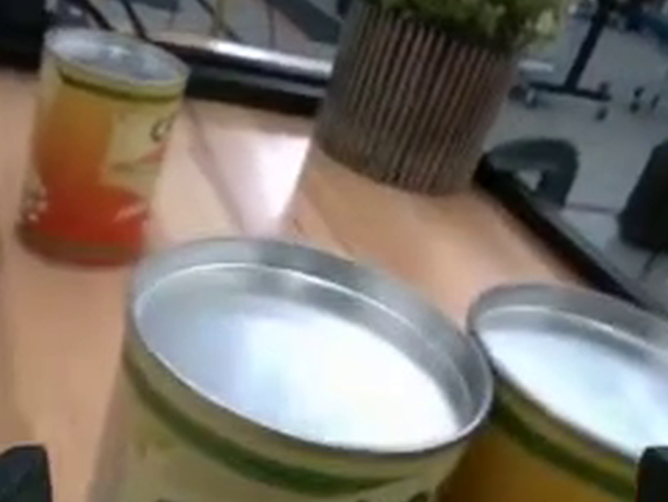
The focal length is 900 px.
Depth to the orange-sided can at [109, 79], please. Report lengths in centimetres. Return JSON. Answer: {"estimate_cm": 39.5}
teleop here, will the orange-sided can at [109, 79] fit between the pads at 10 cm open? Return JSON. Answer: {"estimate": true}
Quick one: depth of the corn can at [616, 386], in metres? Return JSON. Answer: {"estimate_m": 0.183}
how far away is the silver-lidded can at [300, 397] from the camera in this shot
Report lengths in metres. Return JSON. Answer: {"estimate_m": 0.150}
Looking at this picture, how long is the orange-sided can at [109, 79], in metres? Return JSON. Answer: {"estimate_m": 0.109}
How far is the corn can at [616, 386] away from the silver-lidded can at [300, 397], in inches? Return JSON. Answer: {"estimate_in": 2.9}
